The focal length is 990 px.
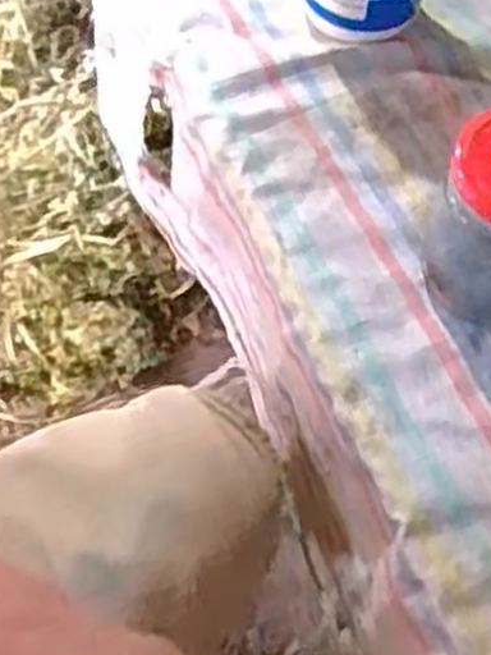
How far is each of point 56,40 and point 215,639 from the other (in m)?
0.755

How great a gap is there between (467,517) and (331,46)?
0.276 metres

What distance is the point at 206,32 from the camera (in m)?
0.566

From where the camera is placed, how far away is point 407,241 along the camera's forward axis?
0.504 metres

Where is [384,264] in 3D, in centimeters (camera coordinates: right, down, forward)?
(7.0, -3.2, 49.6)

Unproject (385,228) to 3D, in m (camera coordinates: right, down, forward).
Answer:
(0.072, -0.051, 0.507)

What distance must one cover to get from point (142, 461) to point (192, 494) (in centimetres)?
3.0

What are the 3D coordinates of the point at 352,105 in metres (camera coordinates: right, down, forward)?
(0.060, -0.124, 0.541)

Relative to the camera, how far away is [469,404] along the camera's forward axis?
457mm

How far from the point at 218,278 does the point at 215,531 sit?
0.200 metres

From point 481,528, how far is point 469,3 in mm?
329

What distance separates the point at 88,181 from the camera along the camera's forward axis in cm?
103.1

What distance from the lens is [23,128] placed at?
40.80 inches

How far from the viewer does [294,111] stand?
53.9 centimetres

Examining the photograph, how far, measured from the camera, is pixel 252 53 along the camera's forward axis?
56.1cm

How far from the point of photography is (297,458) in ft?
1.858

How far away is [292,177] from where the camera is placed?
0.519 m

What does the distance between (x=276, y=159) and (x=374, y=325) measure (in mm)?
110
